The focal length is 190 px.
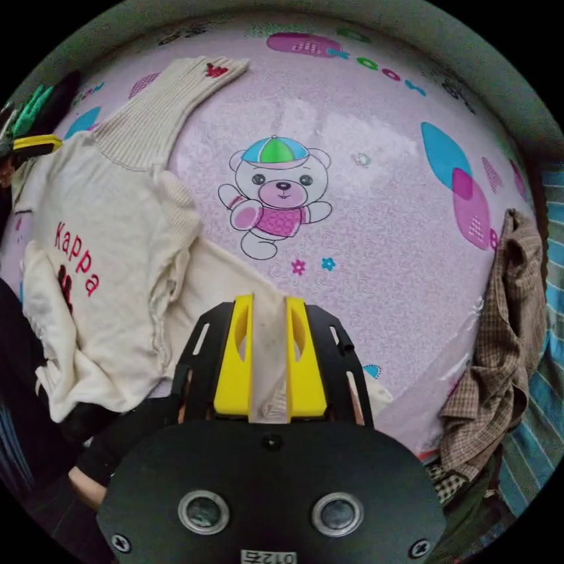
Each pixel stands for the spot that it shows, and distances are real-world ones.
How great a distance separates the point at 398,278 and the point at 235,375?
0.191 m

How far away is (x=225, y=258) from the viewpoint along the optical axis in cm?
17.0

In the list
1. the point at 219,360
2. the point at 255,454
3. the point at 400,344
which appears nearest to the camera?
the point at 255,454

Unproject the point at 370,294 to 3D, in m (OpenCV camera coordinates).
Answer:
(0.091, 0.012, 0.182)

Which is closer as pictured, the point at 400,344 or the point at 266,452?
the point at 266,452

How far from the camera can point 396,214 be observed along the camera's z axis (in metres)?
0.178

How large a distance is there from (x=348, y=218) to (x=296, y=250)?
6.2cm

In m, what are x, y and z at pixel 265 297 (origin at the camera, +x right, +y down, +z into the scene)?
(-0.016, 0.014, 0.174)

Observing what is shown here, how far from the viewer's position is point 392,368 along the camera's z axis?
0.191 m

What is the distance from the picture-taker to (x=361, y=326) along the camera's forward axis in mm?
184

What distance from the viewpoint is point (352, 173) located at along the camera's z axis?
17.2cm

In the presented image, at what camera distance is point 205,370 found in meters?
0.067

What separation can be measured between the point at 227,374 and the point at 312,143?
0.215 m

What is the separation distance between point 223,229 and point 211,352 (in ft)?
0.413

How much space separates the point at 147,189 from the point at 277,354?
0.726ft

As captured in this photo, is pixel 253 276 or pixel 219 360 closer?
pixel 219 360

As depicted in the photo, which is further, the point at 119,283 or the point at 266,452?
the point at 119,283

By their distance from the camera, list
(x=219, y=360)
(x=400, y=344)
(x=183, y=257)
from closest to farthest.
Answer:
(x=219, y=360) → (x=183, y=257) → (x=400, y=344)

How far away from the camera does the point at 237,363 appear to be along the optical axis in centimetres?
7.1

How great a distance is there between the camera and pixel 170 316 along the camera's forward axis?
172mm

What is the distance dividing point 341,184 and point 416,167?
118mm

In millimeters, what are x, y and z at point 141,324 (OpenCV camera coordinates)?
(-153, 45, 166)

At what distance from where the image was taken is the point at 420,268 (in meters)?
0.184
